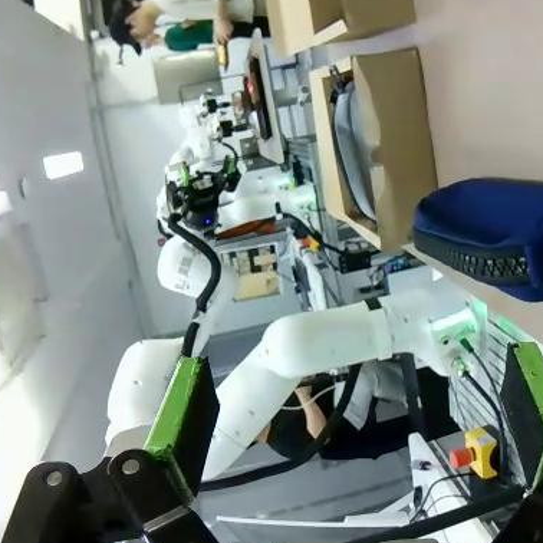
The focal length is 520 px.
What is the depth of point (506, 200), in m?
0.423
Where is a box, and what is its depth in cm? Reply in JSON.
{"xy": [388, 79], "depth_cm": 60.0}
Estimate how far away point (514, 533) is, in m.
0.075
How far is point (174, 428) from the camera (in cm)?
10.7
